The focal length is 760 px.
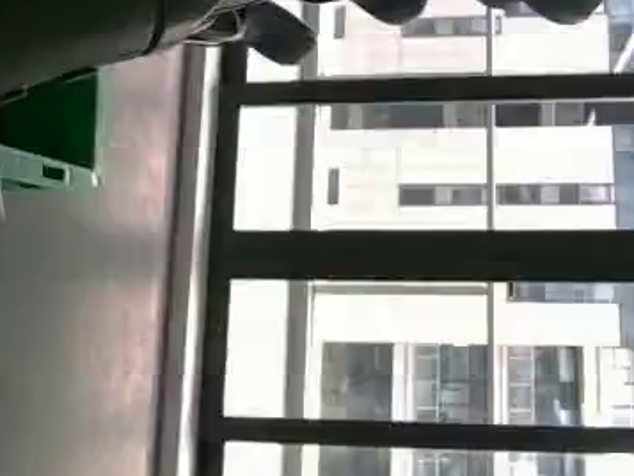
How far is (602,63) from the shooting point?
8.396 feet

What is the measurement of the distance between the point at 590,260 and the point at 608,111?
53.4cm

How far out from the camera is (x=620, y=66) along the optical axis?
2.532 m

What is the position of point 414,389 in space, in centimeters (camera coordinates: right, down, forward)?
(33.6, 51.2, 257.4)

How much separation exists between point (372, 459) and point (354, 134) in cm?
114.3

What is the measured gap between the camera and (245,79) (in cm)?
287.4

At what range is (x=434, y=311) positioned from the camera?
2.596 m

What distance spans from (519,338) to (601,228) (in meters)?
0.463

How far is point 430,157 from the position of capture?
268.9 centimetres

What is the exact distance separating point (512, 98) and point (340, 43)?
0.680m

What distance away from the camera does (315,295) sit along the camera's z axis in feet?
8.917

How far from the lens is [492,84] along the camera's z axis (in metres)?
2.665

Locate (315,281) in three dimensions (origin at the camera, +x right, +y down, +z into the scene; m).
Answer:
(0.002, 0.152, 2.720)

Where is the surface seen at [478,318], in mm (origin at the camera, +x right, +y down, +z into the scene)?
(553, 274, 2551)

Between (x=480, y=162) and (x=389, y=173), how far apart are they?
326 mm

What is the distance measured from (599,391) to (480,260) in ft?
1.895

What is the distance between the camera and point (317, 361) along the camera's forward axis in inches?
105.51

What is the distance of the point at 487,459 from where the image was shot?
2471mm
